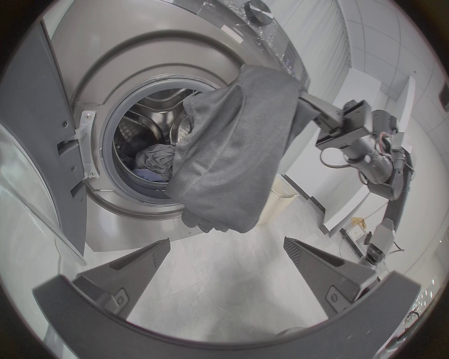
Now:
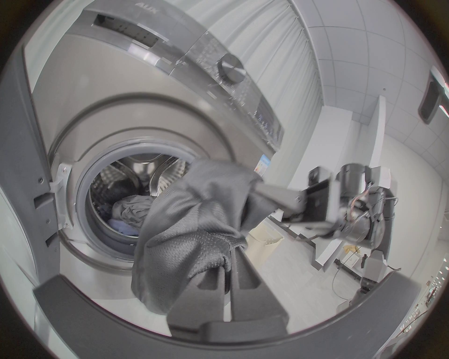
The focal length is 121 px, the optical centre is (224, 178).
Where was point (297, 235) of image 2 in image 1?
[309, 197]
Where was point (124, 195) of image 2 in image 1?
[145, 147]
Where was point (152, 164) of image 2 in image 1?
[171, 113]
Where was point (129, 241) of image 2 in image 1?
[155, 186]
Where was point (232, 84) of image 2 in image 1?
[260, 25]
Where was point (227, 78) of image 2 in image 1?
[255, 19]
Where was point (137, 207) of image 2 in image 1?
[160, 155]
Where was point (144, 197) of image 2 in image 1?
[166, 146]
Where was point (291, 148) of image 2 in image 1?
hidden
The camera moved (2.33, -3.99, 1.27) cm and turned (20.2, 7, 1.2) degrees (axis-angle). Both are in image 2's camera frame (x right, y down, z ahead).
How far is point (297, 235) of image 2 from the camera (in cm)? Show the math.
Match in image 1: (309, 197)
Lens distortion: too large to triangulate
Depth by eye ≈ 201.6 cm
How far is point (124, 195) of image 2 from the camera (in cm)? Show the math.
Match in image 1: (145, 147)
Lens distortion: too large to triangulate
Depth by eye ≈ 41.3 cm
